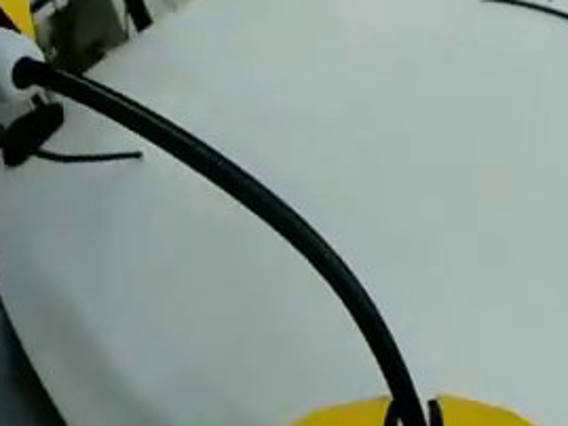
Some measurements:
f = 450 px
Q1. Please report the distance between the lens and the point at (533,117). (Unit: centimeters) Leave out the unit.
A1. 29.6

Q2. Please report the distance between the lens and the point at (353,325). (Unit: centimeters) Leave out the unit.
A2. 23.5

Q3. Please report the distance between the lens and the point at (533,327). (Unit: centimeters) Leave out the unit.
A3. 20.0

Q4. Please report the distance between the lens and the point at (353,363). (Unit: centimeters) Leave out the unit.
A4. 22.1

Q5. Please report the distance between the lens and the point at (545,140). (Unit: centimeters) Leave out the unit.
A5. 27.7

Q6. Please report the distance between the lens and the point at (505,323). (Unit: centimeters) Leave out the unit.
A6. 20.7

